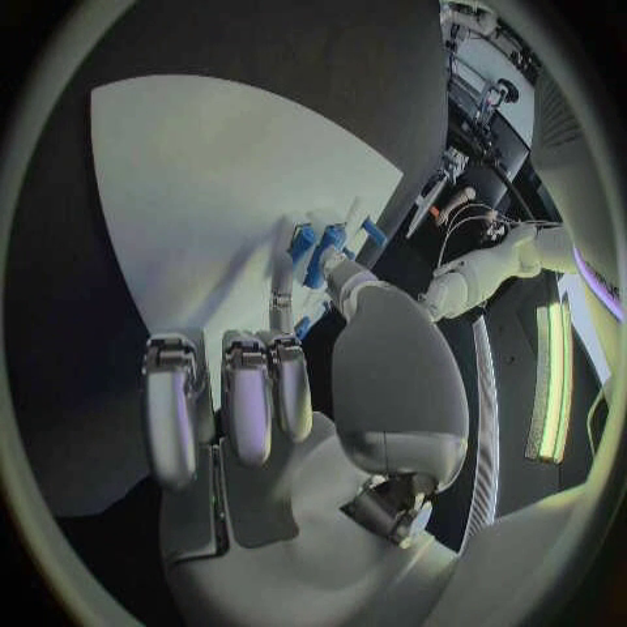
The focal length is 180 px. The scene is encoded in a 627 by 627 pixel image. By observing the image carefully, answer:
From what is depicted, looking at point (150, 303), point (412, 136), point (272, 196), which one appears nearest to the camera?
point (150, 303)

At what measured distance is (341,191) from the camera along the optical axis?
163 mm

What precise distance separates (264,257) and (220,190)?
0.07 m

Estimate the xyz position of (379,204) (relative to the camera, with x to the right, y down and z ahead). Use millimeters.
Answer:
(122, -150, 270)

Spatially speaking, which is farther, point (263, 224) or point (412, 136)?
point (412, 136)

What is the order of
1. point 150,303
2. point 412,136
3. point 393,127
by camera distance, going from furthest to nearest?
point 412,136 → point 393,127 → point 150,303

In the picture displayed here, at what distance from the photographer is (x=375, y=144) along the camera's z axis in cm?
15.1

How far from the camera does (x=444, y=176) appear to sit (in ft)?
3.49

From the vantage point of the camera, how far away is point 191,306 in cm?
11.1

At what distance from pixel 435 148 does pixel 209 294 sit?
582mm

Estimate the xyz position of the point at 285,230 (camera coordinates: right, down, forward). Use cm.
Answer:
(-1.9, -5.3, 13.4)

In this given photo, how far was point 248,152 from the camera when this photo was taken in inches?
2.99

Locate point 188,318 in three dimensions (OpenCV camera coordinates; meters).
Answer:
(-0.091, 0.003, 0.115)

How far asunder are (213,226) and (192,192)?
0.075 ft

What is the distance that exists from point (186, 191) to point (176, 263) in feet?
0.11

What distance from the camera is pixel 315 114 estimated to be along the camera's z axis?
8.5 cm

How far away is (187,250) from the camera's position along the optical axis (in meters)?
0.08

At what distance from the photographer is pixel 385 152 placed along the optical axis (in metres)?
0.18

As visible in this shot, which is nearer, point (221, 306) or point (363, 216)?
point (221, 306)

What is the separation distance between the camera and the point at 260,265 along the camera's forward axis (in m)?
0.15

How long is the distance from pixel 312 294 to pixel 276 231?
173 millimetres

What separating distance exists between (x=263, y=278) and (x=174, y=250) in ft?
0.30
